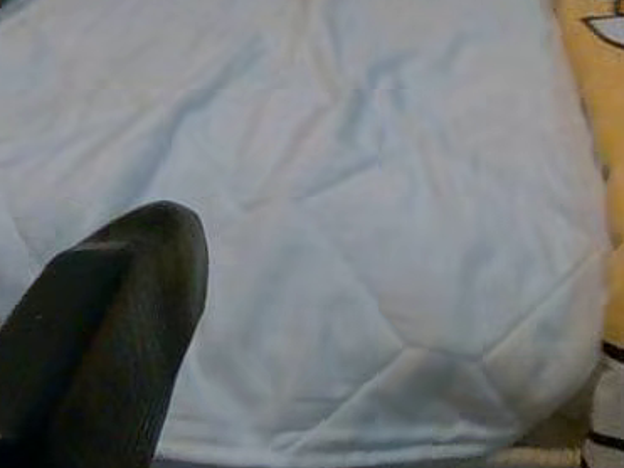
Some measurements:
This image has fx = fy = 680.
Tell me the distance from the viewpoint to pixel (375,115). Answer in meters. Digits only.
0.426

From the camera, how far is pixel (364,411)? Answer in meters. Digits only.
0.332

In terms of depth, which comes first from the camera: pixel (22,17) or pixel (236,236)?
pixel (236,236)

Pixel (236,236) and pixel (328,388): distance? Answer in meters. Digits only.
0.092

What is the true 3D distance from pixel (364,411) to pixel (47,21)? Answer in meters. Digits only.
0.399

Pixel (46,236) is how far from the camera? Answer in meters. Digits only.
0.374

So how far is pixel (46,236) from pixel (22,17)? Answer in meters. Digits only.
0.258

Which has the larger distance to the camera, pixel (328,388) or pixel (47,21)?
pixel (47,21)

